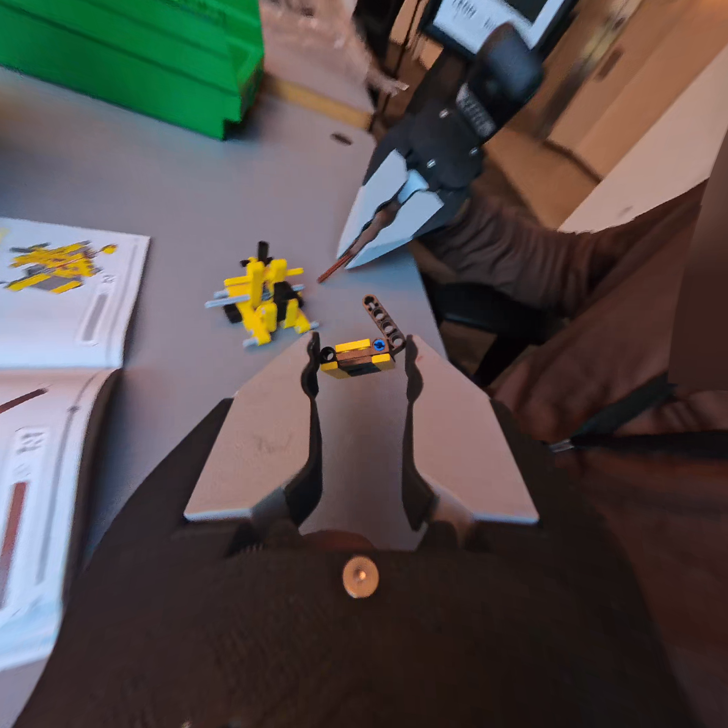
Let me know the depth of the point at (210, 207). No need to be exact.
28 cm.
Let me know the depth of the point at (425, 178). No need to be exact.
28 cm.
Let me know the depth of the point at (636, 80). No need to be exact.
377 cm.
